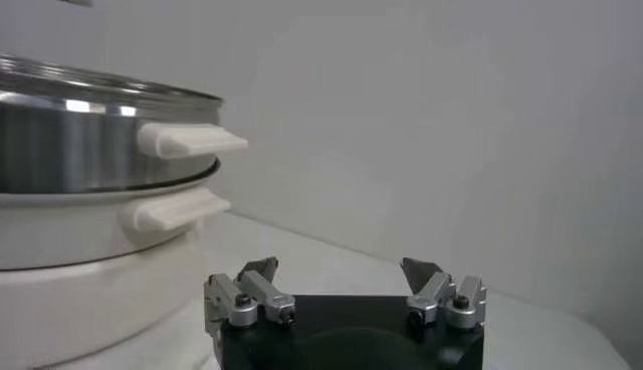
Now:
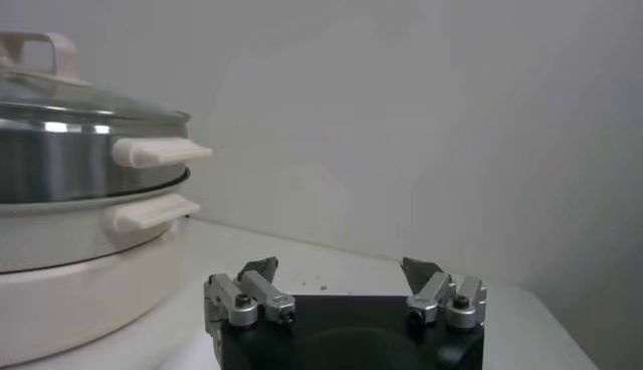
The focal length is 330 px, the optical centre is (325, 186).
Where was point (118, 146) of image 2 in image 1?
[144, 132]
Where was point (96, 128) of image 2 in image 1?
[122, 109]
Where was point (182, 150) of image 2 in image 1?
[214, 140]
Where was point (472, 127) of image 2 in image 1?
[535, 133]
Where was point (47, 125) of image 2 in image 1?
[68, 103]
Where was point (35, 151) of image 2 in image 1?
[53, 133]
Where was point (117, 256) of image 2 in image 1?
[136, 256]
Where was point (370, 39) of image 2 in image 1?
[424, 29]
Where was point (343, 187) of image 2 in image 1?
[380, 190]
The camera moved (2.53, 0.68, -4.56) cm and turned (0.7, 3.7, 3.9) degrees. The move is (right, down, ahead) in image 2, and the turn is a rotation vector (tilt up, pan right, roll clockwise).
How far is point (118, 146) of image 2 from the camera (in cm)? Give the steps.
In image 1: (144, 132)
Lens distortion: small
Corrected for the turn = (144, 132) rotated by (-0.7, -3.7, -3.9) degrees = (112, 148)
Disparity in x = 112 - 118 = -6 px, too small to triangulate
Estimated depth ≈ 28.1 cm
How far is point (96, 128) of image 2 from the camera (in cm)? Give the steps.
In image 1: (122, 109)
Lens distortion: small
Corrected for the turn = (122, 109) rotated by (-0.7, -3.7, -3.9) degrees = (87, 125)
Disparity in x = 87 - 96 = -9 px, too small to triangulate
Estimated depth ≈ 26.9 cm
